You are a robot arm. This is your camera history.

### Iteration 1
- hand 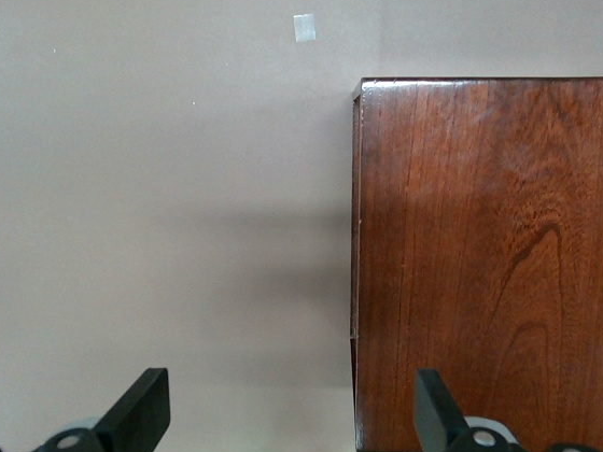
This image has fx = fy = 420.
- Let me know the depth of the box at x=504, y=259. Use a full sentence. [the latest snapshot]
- The camera sees the box at x=504, y=259 at a depth of 34.1 cm.

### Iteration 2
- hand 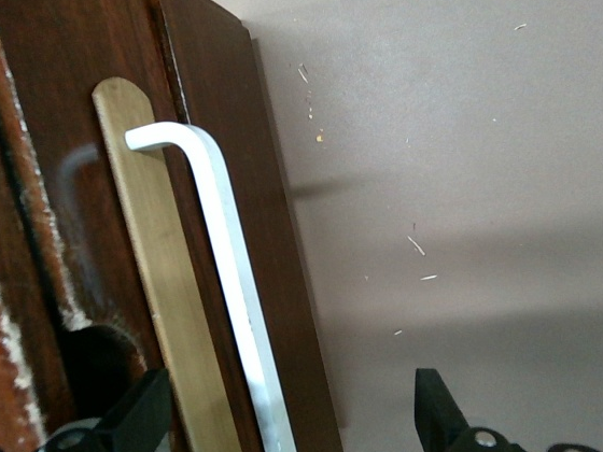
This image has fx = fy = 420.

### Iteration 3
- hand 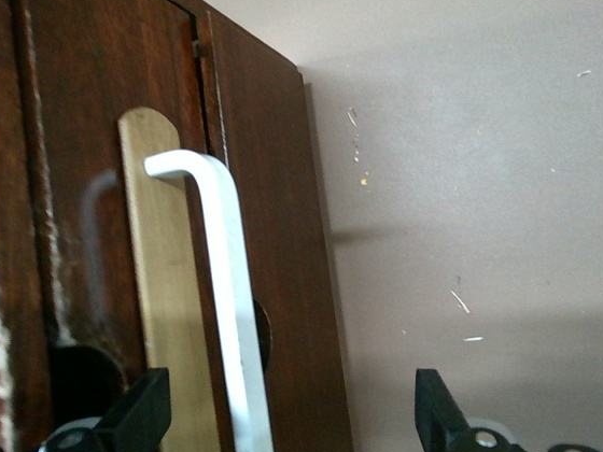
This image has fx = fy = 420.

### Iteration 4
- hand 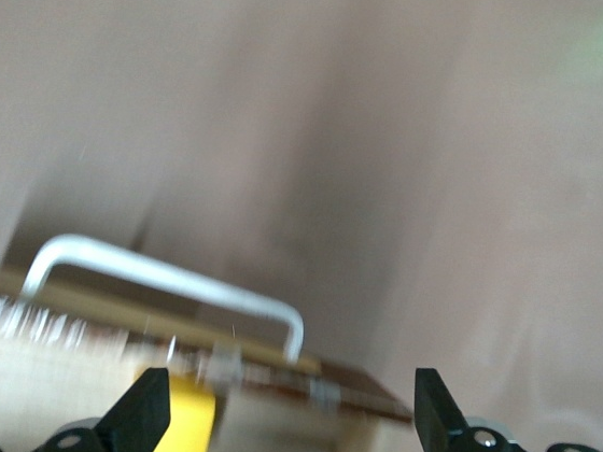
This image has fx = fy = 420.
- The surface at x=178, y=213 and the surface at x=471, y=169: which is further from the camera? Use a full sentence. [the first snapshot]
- As for the surface at x=178, y=213 and the surface at x=471, y=169, the farther away is the surface at x=178, y=213.
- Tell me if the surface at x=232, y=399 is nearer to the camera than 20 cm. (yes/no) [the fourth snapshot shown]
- no
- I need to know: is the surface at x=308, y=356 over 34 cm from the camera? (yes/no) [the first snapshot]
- yes
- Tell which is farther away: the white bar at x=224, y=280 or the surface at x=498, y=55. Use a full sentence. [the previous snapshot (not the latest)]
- Of the white bar at x=224, y=280 and the surface at x=498, y=55, the more remote from the camera is the surface at x=498, y=55.
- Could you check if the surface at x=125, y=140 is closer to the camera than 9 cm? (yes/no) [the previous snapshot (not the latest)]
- no
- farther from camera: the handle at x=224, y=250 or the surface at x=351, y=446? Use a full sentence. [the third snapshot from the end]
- When the handle at x=224, y=250 and the surface at x=351, y=446 are compared by camera distance, the farther is the surface at x=351, y=446.
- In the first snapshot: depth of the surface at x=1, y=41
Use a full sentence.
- The camera sees the surface at x=1, y=41 at a depth of 52.9 cm.
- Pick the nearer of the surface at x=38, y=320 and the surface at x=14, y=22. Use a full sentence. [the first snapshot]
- Of the surface at x=38, y=320 and the surface at x=14, y=22, nearest the camera position is the surface at x=14, y=22.
